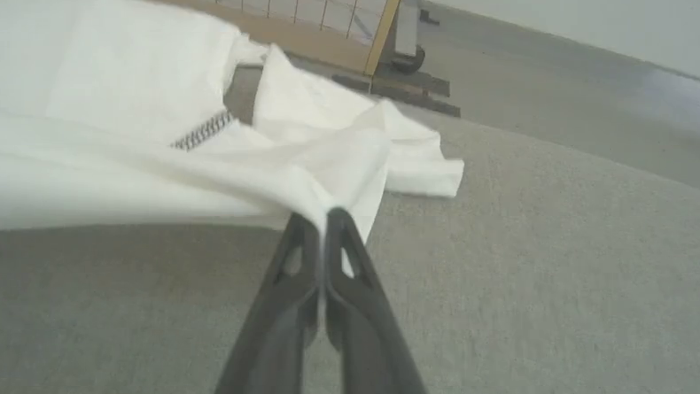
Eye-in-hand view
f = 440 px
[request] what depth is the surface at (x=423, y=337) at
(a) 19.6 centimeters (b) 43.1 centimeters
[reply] (a)
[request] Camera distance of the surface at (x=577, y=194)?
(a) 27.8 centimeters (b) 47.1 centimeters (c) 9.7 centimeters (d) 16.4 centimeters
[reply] (a)
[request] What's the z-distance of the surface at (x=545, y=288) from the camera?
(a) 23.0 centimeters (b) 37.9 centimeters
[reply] (a)
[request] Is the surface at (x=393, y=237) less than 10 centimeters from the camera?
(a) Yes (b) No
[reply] (b)
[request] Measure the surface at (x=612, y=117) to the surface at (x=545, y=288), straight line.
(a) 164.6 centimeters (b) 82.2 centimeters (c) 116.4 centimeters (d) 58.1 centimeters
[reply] (b)
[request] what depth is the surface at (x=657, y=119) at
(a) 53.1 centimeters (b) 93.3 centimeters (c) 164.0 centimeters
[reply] (b)
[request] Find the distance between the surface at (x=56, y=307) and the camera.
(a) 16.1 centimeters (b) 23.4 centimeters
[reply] (a)
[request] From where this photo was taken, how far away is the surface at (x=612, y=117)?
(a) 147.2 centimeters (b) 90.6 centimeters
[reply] (b)
